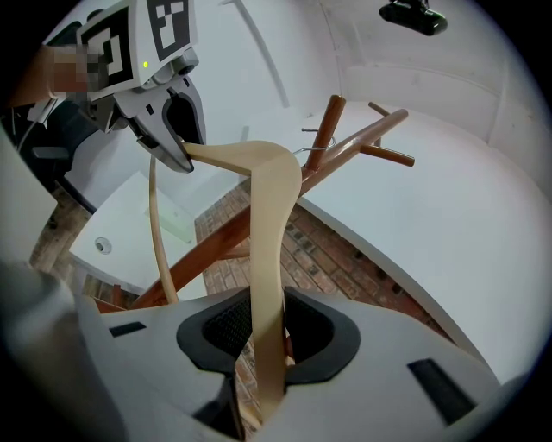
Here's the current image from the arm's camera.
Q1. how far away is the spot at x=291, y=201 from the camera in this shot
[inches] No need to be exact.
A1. Maybe 4in.

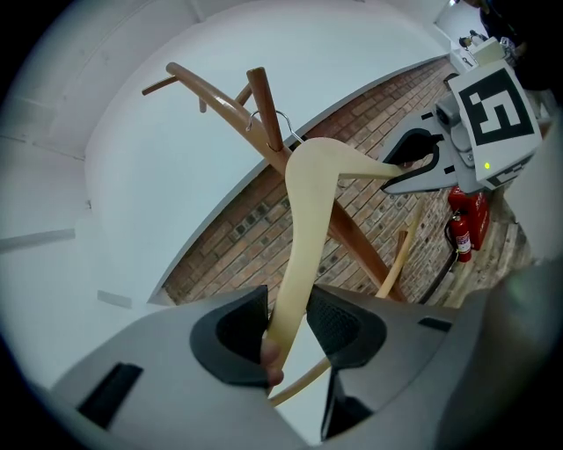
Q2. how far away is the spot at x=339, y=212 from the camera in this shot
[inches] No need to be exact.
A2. Maybe 6in.

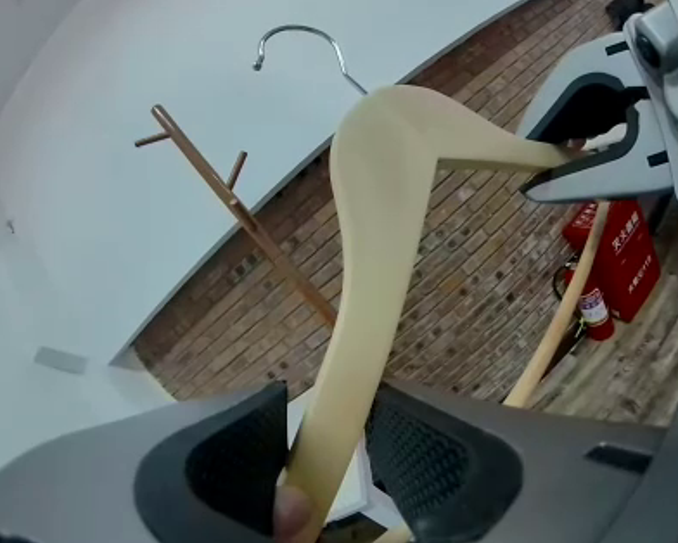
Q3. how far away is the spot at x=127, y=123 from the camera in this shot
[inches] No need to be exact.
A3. Maybe 29in.

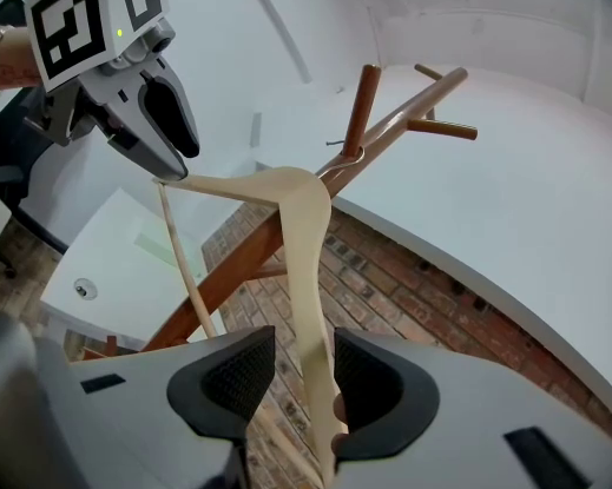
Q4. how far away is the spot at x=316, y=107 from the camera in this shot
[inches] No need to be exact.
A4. Maybe 43in.

